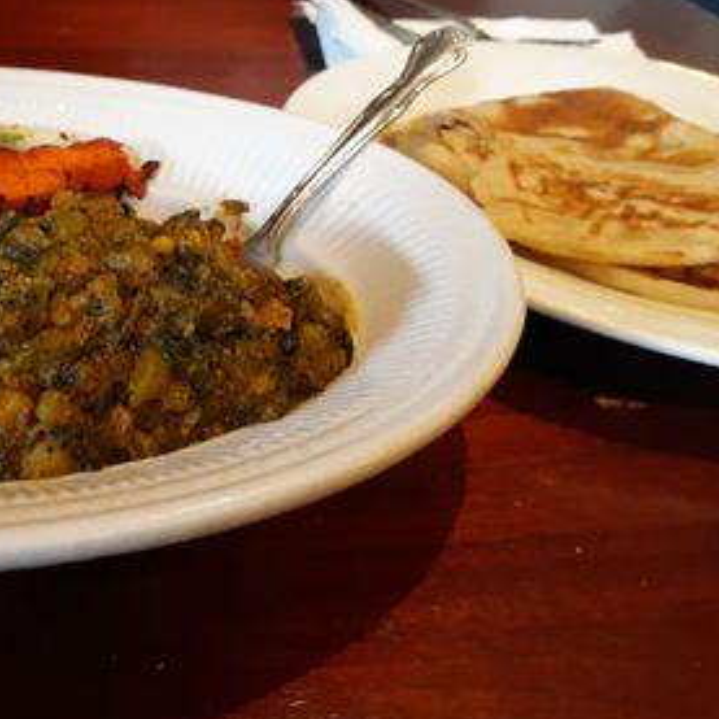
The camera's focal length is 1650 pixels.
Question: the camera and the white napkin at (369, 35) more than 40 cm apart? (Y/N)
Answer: Y

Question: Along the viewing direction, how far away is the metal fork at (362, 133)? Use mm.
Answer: 435

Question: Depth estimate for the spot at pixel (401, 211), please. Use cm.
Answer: 41.7

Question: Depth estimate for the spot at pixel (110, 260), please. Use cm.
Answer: 37.4

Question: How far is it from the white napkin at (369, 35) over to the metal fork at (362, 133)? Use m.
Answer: 0.182

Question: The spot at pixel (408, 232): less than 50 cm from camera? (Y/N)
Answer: Y

